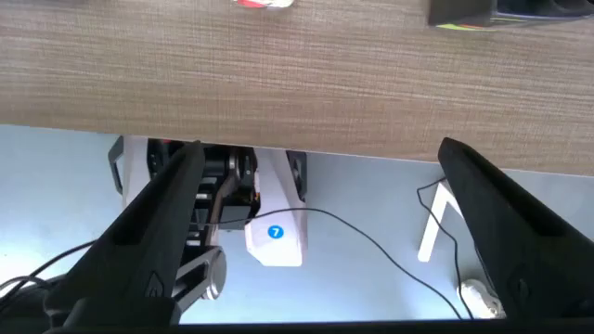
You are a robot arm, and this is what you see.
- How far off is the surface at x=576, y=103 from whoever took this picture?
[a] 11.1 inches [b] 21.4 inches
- a
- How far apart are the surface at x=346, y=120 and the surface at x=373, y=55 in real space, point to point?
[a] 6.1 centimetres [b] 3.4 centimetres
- a
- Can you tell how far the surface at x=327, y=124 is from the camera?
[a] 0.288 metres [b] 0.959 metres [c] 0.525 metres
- a
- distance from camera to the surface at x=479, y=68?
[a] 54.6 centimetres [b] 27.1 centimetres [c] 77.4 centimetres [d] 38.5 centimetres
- b
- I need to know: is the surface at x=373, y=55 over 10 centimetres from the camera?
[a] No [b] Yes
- b
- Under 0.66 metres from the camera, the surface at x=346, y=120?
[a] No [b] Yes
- b
